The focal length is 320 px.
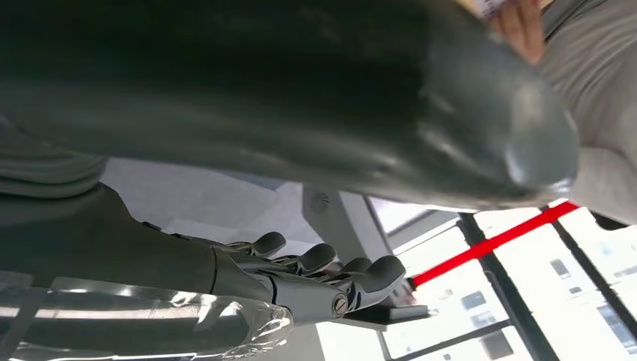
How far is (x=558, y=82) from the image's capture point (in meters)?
0.67

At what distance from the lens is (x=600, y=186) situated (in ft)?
1.93

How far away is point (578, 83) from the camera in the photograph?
639mm

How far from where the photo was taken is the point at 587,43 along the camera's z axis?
2.005 feet

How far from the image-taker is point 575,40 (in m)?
0.63

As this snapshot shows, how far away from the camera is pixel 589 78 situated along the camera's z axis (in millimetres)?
621

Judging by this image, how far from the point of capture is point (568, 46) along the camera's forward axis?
641 mm

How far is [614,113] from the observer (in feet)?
1.94
